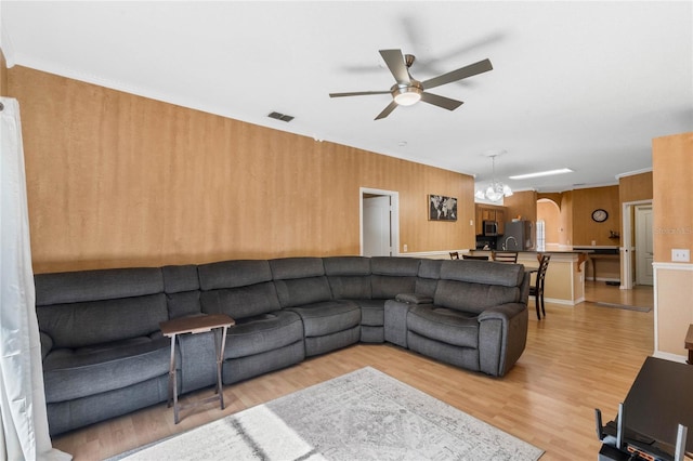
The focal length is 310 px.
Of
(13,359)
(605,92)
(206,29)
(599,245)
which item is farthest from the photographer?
(599,245)

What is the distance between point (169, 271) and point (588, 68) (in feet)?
14.1

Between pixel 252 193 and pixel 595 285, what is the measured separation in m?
8.90

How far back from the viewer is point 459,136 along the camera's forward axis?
4.72 metres

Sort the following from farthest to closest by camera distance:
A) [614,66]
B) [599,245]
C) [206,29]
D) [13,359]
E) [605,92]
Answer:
[599,245], [605,92], [614,66], [206,29], [13,359]

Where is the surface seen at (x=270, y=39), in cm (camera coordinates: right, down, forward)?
(-58, -146, 236)

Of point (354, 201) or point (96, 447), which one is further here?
point (354, 201)

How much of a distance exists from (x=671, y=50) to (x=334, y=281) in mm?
3913

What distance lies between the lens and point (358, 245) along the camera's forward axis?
206 inches

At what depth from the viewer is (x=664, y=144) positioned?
3.43 meters

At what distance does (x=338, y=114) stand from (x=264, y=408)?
3.25m

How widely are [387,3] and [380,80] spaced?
3.27 feet

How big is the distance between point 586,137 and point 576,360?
3377mm

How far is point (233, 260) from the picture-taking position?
12.2ft

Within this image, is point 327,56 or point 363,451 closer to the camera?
point 363,451

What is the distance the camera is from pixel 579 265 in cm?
595

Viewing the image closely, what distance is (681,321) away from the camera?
10.9 ft

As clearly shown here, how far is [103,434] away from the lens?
2.10 m

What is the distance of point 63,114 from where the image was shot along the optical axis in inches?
110

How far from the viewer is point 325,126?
4.32 m

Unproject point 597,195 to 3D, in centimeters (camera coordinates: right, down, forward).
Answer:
(728, -102, 901)

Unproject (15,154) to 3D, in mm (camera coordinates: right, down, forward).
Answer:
(-1892, -437, 1774)

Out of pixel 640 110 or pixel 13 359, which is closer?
pixel 13 359
